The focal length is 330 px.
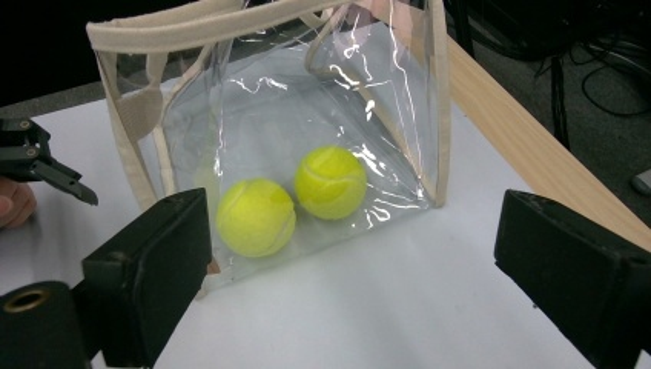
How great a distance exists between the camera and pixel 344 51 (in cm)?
41.5

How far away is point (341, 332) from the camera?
0.273 metres

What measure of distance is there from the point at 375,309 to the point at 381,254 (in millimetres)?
50

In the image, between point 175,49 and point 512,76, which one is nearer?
point 175,49

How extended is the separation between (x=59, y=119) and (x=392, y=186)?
1.255ft

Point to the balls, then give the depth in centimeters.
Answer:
(255, 216), 25.8 centimeters

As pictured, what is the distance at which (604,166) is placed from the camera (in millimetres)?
1140

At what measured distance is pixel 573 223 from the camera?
7.5 cm

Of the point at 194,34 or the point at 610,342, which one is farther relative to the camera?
the point at 194,34

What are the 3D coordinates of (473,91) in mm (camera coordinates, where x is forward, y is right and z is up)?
(450, 203, 127)

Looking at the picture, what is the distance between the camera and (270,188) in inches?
10.66

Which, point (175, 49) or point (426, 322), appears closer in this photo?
point (175, 49)

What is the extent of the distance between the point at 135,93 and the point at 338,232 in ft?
0.677

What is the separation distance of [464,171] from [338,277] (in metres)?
0.179

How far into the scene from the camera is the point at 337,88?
1.371ft

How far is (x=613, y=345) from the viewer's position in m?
0.063

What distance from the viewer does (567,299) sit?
73 mm

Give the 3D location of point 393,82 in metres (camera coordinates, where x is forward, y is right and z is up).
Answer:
(0.417, 0.087, 0.129)
